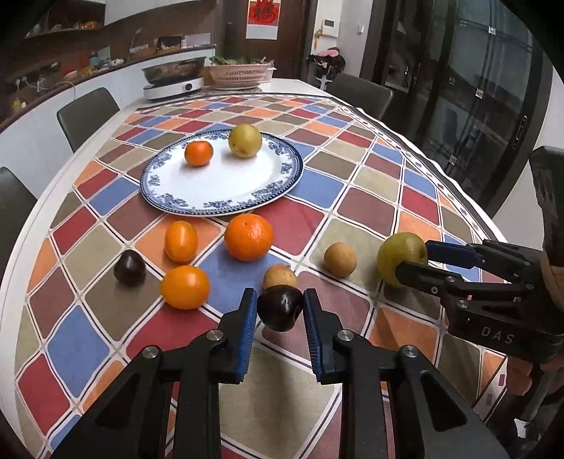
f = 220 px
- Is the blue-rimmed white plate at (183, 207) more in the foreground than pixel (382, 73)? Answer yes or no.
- yes
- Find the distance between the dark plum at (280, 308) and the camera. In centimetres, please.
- 11 centimetres or so.
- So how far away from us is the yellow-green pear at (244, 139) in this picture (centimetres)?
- Approximately 26 centimetres.
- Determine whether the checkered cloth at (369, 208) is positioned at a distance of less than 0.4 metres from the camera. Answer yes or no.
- yes
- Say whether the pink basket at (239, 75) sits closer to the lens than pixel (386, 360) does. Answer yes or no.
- no
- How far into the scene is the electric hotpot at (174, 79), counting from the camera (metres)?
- Maybe 0.55 metres.
